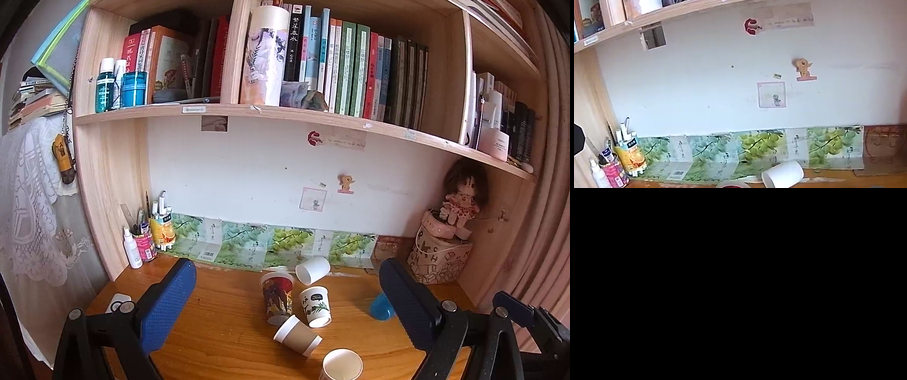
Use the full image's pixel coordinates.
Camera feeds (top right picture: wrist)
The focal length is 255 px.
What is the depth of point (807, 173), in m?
0.663
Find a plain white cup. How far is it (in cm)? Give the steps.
Location: (783, 176)
Endpoints: (776, 165), (789, 187)
Apparent size = √((789 - 776)² + (187 - 165)²) = 26 px
Physical size ≈ 6.3 cm
Depth = focal length × physical size / apparent size = 255 × 6.3 / 26 = 61.8 cm
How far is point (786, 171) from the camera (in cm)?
60.5
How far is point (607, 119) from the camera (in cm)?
77.0
